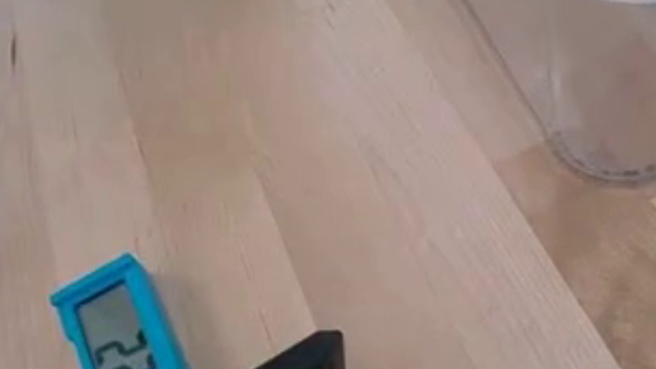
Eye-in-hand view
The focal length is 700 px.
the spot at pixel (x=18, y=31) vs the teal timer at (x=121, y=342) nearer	teal timer at (x=121, y=342)
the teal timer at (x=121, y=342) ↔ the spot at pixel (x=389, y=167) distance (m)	0.128
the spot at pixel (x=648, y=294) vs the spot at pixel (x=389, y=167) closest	spot at pixel (x=648, y=294)
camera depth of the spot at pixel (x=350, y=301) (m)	0.276
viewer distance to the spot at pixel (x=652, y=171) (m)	0.272
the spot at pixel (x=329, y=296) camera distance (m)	0.280
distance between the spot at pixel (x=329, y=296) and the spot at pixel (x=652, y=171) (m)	0.141
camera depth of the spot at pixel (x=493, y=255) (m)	0.270
